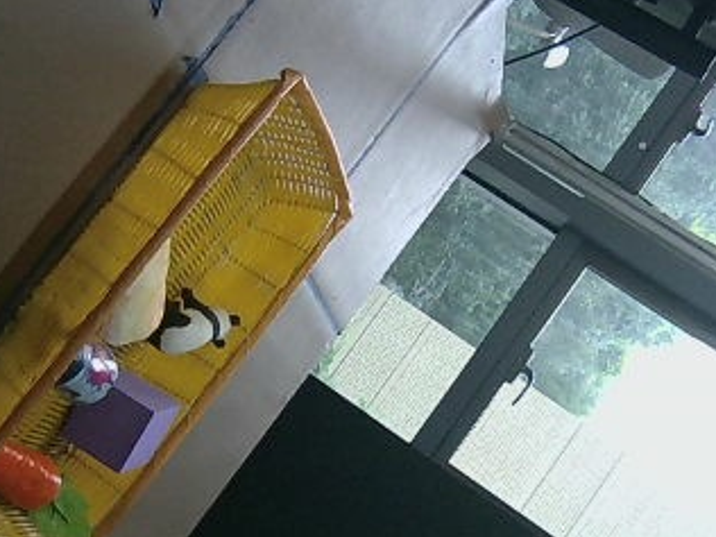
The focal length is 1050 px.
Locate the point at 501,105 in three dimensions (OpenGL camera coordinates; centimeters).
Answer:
(20.3, 22.8, -150.1)

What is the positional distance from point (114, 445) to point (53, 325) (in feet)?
0.592

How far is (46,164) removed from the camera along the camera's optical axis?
64.9 centimetres

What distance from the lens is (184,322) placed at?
0.866m

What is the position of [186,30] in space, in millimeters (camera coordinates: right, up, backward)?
(-109, 151, -696)

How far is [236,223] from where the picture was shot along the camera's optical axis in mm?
925

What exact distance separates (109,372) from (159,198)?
14.3 cm

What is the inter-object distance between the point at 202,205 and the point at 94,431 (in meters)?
0.201

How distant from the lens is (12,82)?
58.0 centimetres

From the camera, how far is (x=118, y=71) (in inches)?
25.91

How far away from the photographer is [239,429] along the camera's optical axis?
52.90 inches

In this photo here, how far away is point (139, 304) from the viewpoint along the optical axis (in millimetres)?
750

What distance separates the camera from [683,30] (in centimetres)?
138.5

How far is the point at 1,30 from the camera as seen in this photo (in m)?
0.549

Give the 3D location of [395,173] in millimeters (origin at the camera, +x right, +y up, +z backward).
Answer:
(45, 112, -1263)

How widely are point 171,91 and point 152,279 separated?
0.129m
